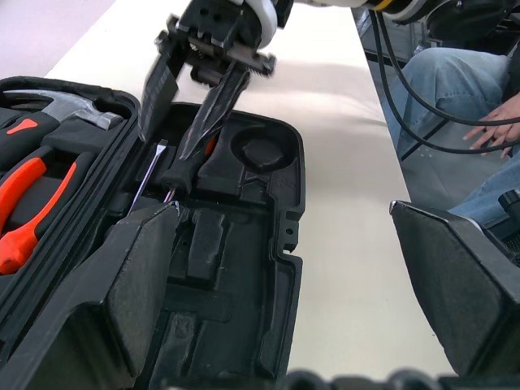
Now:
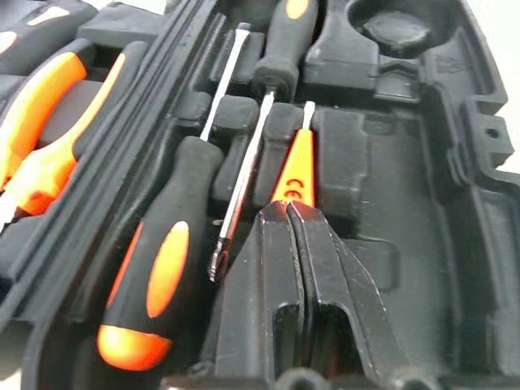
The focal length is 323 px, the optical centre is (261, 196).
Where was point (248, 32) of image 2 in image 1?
[165, 147]
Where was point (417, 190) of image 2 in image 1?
[254, 261]
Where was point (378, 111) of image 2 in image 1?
[243, 207]
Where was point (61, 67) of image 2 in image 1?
[29, 168]
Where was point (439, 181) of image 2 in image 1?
[266, 256]
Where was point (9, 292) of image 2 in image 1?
out of view
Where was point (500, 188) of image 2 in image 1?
[287, 263]
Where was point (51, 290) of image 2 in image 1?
[16, 321]
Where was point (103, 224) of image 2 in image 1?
[53, 281]
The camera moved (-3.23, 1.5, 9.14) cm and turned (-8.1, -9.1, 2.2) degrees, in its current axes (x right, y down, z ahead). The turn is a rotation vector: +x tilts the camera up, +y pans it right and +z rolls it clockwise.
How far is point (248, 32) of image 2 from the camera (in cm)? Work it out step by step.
Same point in image 1: (165, 147)
Lens distortion: small
Corrected for the turn = (165, 147) rotated by (8.1, 9.1, -2.2) degrees = (214, 104)
Disparity in y = 104 - 32 = 72 px
Pixels from centre = 104 - 196 = -92 px
Depth = (focal length × move down - pixels from centre × move ahead) / disparity = (323 × 1.5 - (-92) × 9.14) / 72 = (484.5 - (-840.88)) / 72 = 1325.38 / 72 = 18.4 cm
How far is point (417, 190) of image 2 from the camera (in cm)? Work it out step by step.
Same point in image 1: (254, 261)
Lens distortion: small
Corrected for the turn = (254, 261) rotated by (8.1, 9.1, -2.2) degrees = (307, 214)
Disparity in x = 307 - 417 = -110 px
Pixels from centre = 307 - 261 = 46 px
Depth = (focal length × move right - pixels from centre × move ahead) / disparity = (323 × (-3.23) - 46 × 9.14) / (-110) = (-1043.29 - 420.44) / (-110) = -1463.73 / (-110) = 13.3 cm
